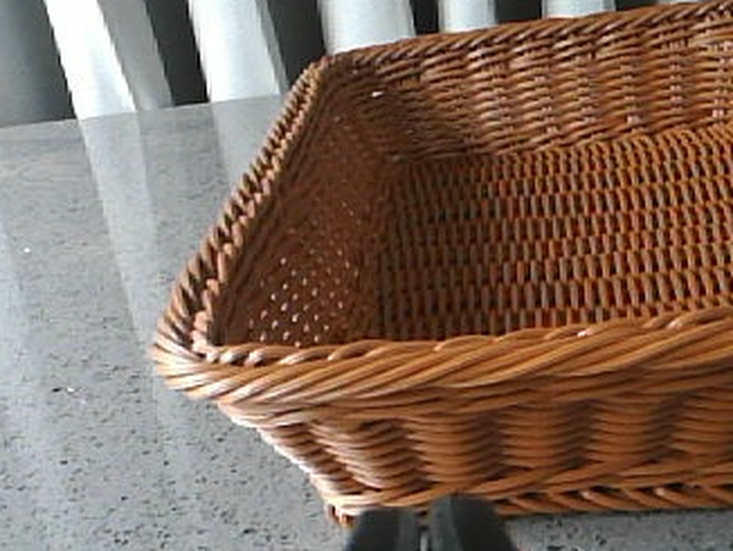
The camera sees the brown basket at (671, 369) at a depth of two hundred forty-three millimetres.
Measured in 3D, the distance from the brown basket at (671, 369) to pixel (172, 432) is one hundred ninety millimetres.
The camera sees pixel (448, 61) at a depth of five hundred thirty-nine millimetres.
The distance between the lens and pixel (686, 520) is two hundred eighty-nine millimetres.
